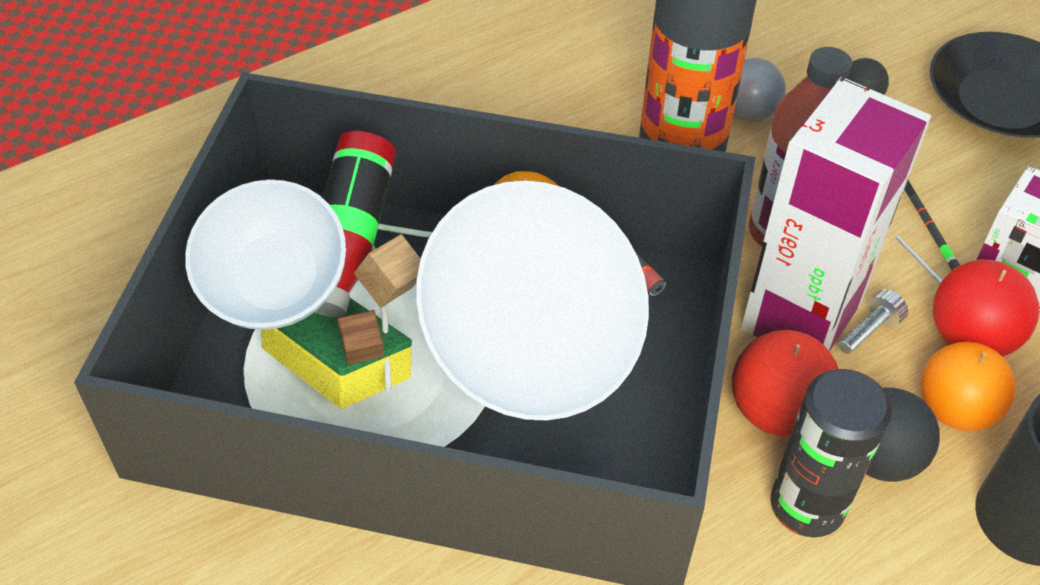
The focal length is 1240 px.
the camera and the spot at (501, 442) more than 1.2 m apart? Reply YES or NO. NO.
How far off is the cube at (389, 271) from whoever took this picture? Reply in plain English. It's about 0.860 m away.
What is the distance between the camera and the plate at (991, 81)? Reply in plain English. Approximately 1.142 m.
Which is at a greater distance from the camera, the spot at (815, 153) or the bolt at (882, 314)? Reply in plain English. My answer is the bolt at (882, 314).
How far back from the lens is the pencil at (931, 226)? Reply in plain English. 1.025 m.
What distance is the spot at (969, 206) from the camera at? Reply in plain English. The spot at (969, 206) sits about 1.050 m away.
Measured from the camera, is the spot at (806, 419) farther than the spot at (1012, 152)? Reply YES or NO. NO.
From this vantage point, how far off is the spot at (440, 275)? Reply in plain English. Close to 0.852 m.
